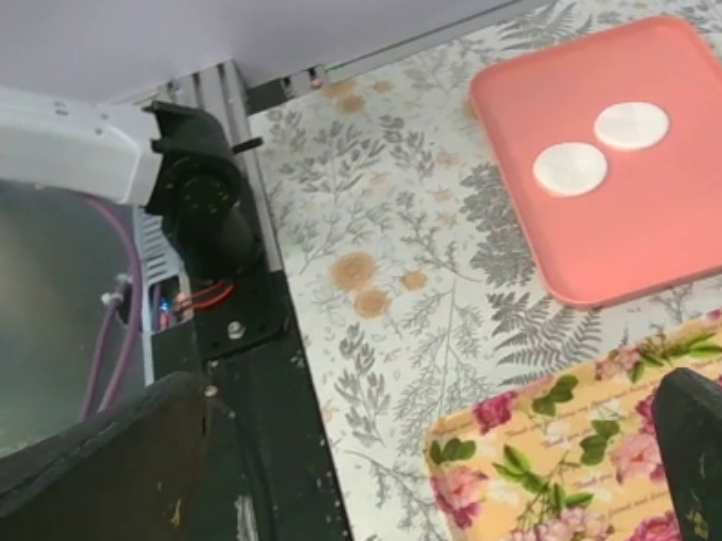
The dumpling wrappers at [573, 167] sits 665 mm from the camera.
From the lens, the flat rectangular pink plastic tray at [713, 203] is about 602 mm away.
Between the point at [318, 538] and the point at [194, 19], the one that comes first in depth is the point at [318, 538].
The distance from the point at [318, 538] to the flat rectangular pink plastic tray at [713, 203] is 391 mm.
The distance between the lens and the point at [556, 532] is 480 mm.
The distance between the lens and the point at [307, 6] is 894 mm.
Seen from the camera, the point at [309, 183] lies at a depth of 753 mm.
